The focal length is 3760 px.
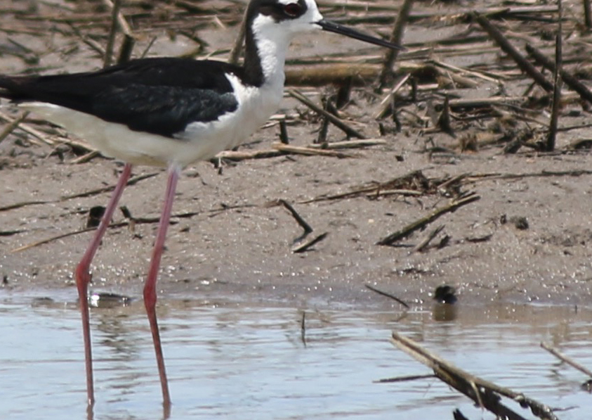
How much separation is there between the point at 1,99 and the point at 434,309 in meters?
5.13

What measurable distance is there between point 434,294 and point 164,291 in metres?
1.27

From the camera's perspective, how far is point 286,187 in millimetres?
15352

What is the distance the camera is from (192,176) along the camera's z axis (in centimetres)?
1591

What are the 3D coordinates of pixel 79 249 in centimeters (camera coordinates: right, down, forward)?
(-85, 16, 1482)

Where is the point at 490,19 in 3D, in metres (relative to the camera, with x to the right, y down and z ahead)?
(0.94, -0.92, 18.19)

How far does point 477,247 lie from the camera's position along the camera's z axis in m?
14.0

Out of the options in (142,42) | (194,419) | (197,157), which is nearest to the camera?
(194,419)

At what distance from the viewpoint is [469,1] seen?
1902cm

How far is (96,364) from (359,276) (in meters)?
1.60

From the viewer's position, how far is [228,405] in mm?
11241

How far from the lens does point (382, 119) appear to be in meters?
16.3

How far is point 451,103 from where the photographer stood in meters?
16.3

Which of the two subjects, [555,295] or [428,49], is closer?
[555,295]

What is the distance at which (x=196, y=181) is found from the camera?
15.8m

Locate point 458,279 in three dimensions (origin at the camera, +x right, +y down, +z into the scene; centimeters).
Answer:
(60, 25, 1373)

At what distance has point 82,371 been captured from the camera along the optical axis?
12318mm

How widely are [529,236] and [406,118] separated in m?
2.50

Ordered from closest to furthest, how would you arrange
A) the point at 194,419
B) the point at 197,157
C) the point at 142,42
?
the point at 194,419 → the point at 197,157 → the point at 142,42

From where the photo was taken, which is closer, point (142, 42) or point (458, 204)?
point (458, 204)

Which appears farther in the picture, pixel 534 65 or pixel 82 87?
pixel 534 65

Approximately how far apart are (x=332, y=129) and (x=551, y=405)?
6.22 m

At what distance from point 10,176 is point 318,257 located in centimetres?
234
